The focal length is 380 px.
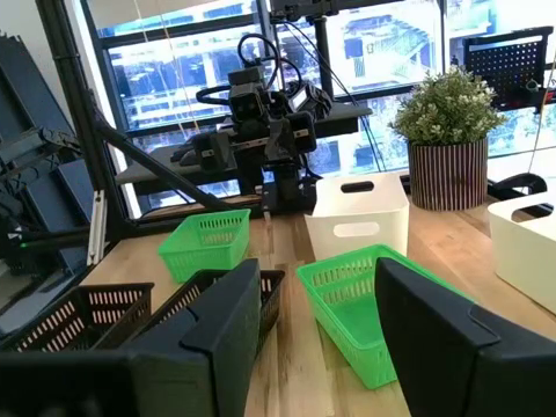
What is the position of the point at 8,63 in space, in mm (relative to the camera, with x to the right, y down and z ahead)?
(-1683, -909, 2369)

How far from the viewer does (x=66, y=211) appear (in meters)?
2.620

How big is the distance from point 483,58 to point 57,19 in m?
2.374

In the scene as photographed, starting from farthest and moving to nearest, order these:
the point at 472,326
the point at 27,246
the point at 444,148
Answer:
the point at 27,246, the point at 444,148, the point at 472,326

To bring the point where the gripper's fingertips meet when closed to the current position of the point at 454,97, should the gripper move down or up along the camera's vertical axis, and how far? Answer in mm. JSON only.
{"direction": "up", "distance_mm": 199}

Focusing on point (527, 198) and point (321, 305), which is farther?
point (527, 198)

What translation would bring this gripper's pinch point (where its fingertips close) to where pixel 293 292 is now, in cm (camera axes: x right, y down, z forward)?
(0.7, 8.7, 36.7)

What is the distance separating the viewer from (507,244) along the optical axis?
39.8 centimetres

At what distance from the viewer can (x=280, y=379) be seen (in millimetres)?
340

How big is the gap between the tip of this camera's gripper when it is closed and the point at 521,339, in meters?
0.055

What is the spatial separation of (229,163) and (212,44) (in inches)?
106.49

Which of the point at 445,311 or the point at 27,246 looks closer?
the point at 445,311

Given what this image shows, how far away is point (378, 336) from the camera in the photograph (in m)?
0.378

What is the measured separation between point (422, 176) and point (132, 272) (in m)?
0.523

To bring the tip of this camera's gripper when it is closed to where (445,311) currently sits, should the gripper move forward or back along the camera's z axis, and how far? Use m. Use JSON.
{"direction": "back", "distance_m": 0.036}

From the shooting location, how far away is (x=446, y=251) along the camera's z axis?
51.6 cm

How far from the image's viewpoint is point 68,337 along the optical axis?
0.422m

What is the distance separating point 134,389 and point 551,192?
58.1 cm

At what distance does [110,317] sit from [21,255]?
533 millimetres

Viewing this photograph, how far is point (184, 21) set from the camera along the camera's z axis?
2946 millimetres

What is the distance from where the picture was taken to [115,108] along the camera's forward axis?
316.3 centimetres

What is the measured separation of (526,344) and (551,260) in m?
0.351

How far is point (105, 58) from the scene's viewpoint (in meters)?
3.074

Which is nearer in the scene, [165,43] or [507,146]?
[165,43]

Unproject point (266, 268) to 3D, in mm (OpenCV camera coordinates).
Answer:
(-16, 88, 557)

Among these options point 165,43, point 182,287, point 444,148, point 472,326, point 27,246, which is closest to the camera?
point 472,326

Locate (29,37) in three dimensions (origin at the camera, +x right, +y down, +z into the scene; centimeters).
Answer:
(-167.3, -115.1, 255.0)
